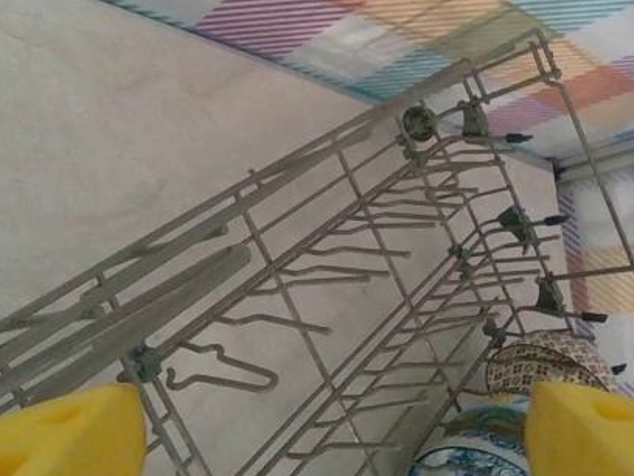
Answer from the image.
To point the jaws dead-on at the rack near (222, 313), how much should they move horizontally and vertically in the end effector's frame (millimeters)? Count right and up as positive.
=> [-75, -196]
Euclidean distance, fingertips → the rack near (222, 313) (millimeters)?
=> 347
